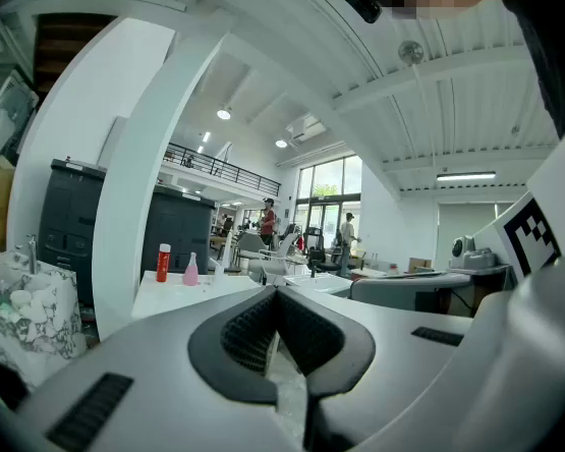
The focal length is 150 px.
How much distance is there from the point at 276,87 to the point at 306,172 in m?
4.056

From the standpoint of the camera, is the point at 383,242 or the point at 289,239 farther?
the point at 383,242

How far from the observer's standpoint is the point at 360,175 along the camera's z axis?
206.60 inches

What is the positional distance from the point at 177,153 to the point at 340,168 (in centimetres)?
677.4

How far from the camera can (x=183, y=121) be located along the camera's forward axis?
4602mm

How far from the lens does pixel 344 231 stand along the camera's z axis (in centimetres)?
380.7

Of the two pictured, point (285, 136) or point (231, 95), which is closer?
point (231, 95)

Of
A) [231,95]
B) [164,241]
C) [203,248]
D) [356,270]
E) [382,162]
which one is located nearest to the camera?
[164,241]

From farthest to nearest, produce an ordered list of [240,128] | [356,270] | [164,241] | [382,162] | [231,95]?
[240,128] → [231,95] → [382,162] → [356,270] → [164,241]

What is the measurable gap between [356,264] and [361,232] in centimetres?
118.5

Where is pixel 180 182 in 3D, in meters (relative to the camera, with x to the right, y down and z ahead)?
(-3.991, -1.667, 5.171)

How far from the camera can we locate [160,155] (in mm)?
611

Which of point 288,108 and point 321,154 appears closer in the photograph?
point 288,108

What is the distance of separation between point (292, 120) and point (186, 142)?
4.591 metres

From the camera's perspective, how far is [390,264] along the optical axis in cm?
398.4

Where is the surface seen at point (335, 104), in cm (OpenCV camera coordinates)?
(67.4, -148.3, 152.6)

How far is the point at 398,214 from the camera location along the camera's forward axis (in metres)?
4.030

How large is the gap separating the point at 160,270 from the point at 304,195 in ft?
22.565

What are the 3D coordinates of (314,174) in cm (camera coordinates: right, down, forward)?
(149.5, -239.6, 689.7)

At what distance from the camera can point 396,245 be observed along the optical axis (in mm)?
3979

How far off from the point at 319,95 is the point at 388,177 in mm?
2629

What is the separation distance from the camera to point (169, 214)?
2.839 feet

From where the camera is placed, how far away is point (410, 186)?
3586mm
